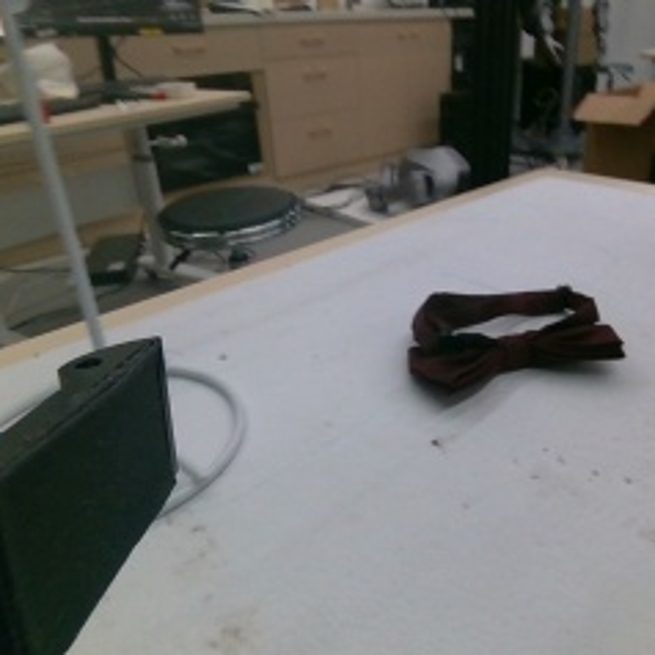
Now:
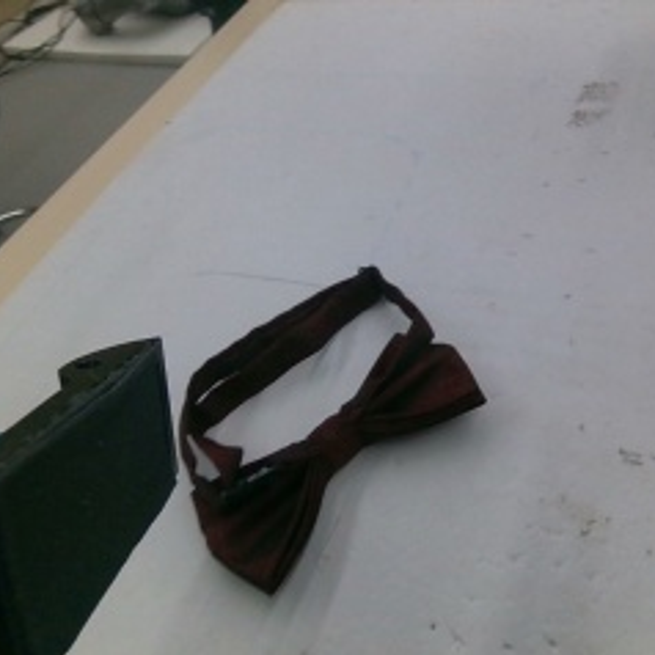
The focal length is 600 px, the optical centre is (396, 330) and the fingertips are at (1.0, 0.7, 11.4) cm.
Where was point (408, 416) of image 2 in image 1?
[571, 345]
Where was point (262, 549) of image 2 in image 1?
[447, 376]
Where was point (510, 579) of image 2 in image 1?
[609, 447]
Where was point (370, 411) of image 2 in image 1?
[544, 337]
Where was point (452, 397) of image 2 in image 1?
[604, 341]
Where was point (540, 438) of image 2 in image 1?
out of view
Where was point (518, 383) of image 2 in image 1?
[652, 370]
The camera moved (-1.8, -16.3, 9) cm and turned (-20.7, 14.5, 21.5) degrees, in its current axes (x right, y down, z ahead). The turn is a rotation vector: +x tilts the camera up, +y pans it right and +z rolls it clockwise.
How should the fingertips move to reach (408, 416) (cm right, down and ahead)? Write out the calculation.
Match in image 1: (571, 345)
Lens distortion: small
With the camera's turn undone = (571, 345) rotated by (20.7, -14.5, -21.5) degrees = (374, 88)
Parallax in y = 88 - 416 = -328 px
Pixels from centre = 88 - 330 = -242 px
Depth = (focal length * move down - pixels from centre * move ahead) / parallax = (600 * (-16.3) - (-242) * 9) / (-328) = (-9780 - (-2178)) / (-328) = -7602 / (-328) = 23.2 cm
Right of the camera = (x - centre x) * depth / focal length = (408 - 396) * 23.2 / 600 = 0.5 cm
Down from the camera = (y - centre y) * depth / focal length = (416 - 330) * 23.2 / 600 = 3.3 cm
Offset = (right, down, depth) - fingertips = (0.5, 3.3, 23.2) - (1.0, 0.7, 11.4) = (-0.5, 2.6, 11.8) cm
Would the fingertips close on that exact spot? no
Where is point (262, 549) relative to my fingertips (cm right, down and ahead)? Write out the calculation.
Match in image 1: (447, 376)
Lens distortion: small
With the camera's turn undone = (447, 376) rotated by (20.7, -14.5, -21.5) degrees = (267, 164)
Parallax in y = 164 - 549 = -385 px
Pixels from centre = 164 - 330 = -166 px
Depth = (focal length * move down - pixels from centre * move ahead) / parallax = (600 * (-16.3) - (-166) * 9) / (-385) = (-9780 - (-1494)) / (-385) = -8286 / (-385) = 21.5 cm
Right of the camera = (x - centre x) * depth / focal length = (262 - 396) * 21.5 / 600 = -4.8 cm
Down from the camera = (y - centre y) * depth / focal length = (549 - 330) * 21.5 / 600 = 7.8 cm
Offset = (right, down, depth) - fingertips = (-4.8, 7.8, 21.5) - (1.0, 0.7, 11.4) = (-5.8, 7.1, 10.1) cm
Would the fingertips close on that exact spot? no
